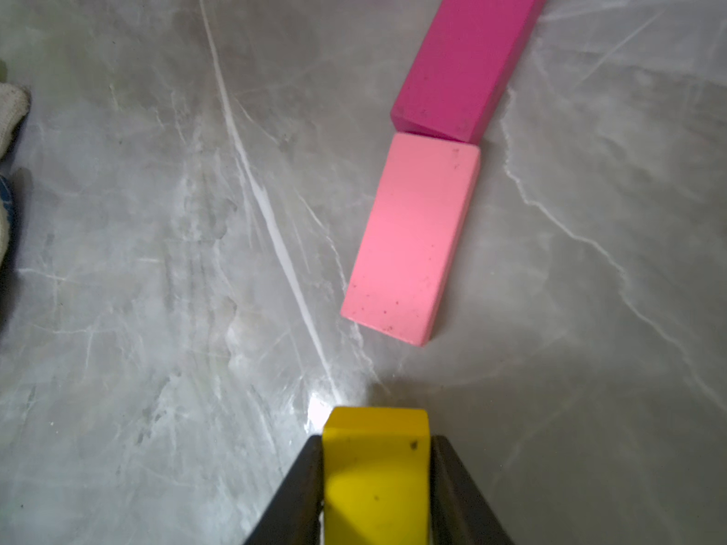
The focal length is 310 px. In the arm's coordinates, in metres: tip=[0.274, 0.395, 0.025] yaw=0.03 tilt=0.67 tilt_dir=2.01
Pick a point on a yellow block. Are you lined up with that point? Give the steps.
Yellow block: pixel (376, 479)
Going straight down, the gripper lands at: (379, 453)
Gap right in the image ≈ 0.003 m
Gap up in the image ≈ -0.002 m
Image right, in the arm's axes = (cos(yaw), sin(yaw)) = (cos(0.03), sin(0.03)) = (1.000, 0.030)
Image up, in the arm's axes = (-sin(yaw), cos(yaw)) = (-0.030, 1.000)
Move = gap right × image right + gap up × image up = 0.003 × (1.000, 0.030) + (-0.002) × (-0.030, 1.000) = (0.003, -0.002) m
Target = tip + move = (0.274, 0.395) + (0.003, -0.002) = (0.277, 0.393) m
Length of the move = √(0.003² + (-0.002)²) = 0.004 m
Lined up (within 0.02 m)? 0.004 < 0.02, so yes
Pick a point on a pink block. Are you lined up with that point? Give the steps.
Pink block: pixel (412, 239)
Going straight down, the gripper lands at: (379, 453)
Gap right in the image ≈ 0.012 m
Gap up in the image ≈ 0.062 m
Image right, in the arm's axes = (cos(yaw), sin(yaw)) = (cos(0.03), sin(0.03)) = (1.000, 0.030)
Image up, in the arm's axes = (-sin(yaw), cos(yaw)) = (-0.030, 1.000)
Move = gap right × image right + gap up × image up = 0.012 × (1.000, 0.030) + 0.062 × (-0.030, 1.000) = (0.010, 0.062) m
Target = tip + move = (0.274, 0.395) + (0.010, 0.062) = (0.284, 0.457) m
Length of the move = √(0.010² + 0.062²) = 0.063 m
Lined up (within 0.02 m)? 0.063 ≥ 0.02, so no
